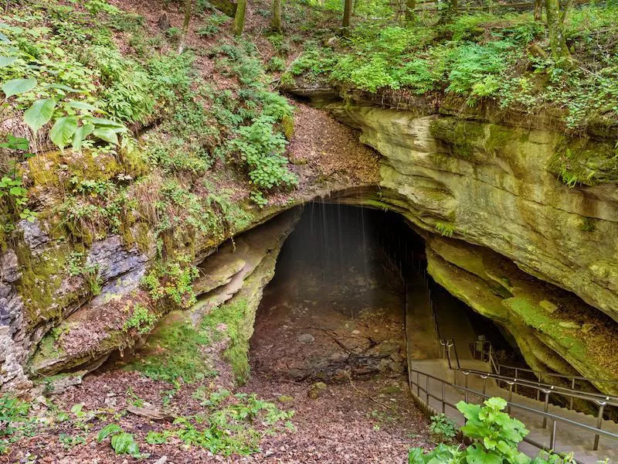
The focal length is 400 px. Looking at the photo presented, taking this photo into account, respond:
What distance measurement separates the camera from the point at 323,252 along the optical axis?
16.0 m

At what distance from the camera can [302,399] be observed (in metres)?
8.83

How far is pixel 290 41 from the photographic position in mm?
13500

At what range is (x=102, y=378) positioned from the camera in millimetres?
5980

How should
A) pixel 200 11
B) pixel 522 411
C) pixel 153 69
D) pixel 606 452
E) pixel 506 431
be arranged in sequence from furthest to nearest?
pixel 200 11 > pixel 153 69 > pixel 522 411 > pixel 606 452 > pixel 506 431

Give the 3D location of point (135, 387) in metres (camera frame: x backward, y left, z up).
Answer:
(-6.05, 2.65, -2.37)

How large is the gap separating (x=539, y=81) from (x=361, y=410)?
24.7 ft

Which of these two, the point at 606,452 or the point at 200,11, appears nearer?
the point at 606,452

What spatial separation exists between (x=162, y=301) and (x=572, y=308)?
815cm

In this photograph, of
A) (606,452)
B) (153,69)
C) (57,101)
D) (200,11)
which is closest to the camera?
(57,101)

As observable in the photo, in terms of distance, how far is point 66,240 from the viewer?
5938mm

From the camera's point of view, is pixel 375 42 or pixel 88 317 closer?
pixel 88 317

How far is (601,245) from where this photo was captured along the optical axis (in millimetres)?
6961

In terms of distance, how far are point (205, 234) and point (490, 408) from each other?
6110mm

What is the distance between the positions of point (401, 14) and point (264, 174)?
977 cm

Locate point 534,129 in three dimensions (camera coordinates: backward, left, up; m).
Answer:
(-7.40, -4.22, 1.91)

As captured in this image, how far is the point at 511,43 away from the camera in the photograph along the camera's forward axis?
898 centimetres

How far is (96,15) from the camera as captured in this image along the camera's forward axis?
9773mm

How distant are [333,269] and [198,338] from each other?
797cm

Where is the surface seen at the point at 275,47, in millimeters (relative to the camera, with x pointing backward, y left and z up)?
(-12953, 1100, 6029)

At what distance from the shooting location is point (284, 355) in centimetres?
1105

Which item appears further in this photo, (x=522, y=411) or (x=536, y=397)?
(x=536, y=397)

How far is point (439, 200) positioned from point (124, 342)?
298 inches
